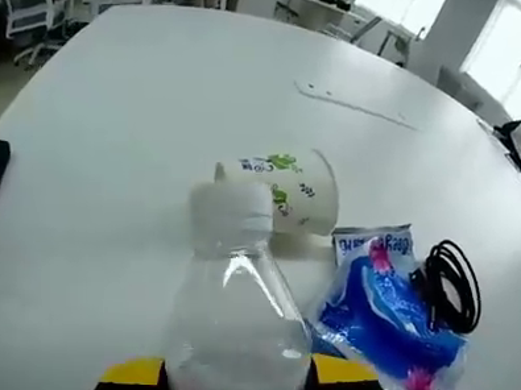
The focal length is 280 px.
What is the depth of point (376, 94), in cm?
52.8
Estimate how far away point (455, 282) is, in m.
0.256
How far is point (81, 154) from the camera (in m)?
0.236
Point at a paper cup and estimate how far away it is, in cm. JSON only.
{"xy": [290, 189], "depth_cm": 18.9}
